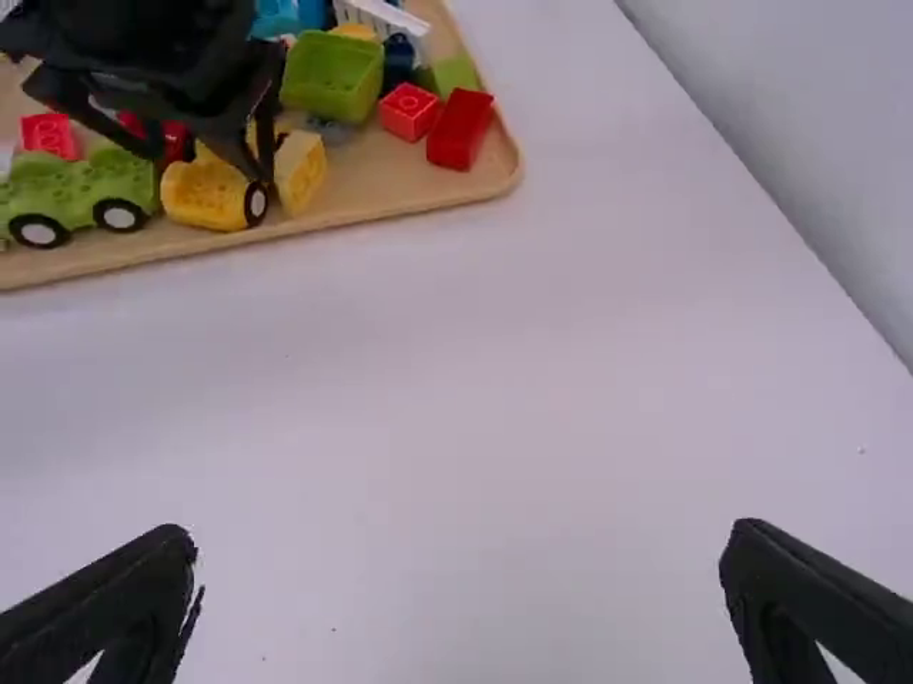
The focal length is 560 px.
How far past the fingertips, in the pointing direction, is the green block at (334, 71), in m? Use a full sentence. Ignoring sideways offset, the green block at (334, 71) is ahead of the fingertips along the gripper's axis by 0.380 meters.
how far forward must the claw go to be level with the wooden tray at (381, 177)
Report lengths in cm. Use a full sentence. Measured along the approach axis, the fingertips are short of the wooden tray at (381, 177) by 33.8 centimeters.
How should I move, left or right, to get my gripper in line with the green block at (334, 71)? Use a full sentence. To line up with the green block at (334, 71), the gripper must shift left.
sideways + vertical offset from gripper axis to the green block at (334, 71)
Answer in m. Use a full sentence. To center the green block at (334, 71) on the tool axis, the gripper moves 0.092 meters left and 0.077 meters up.
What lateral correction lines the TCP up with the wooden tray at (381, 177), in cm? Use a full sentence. The lateral offset of the wooden tray at (381, 177) from the gripper fingertips is 5.6 centimeters left.
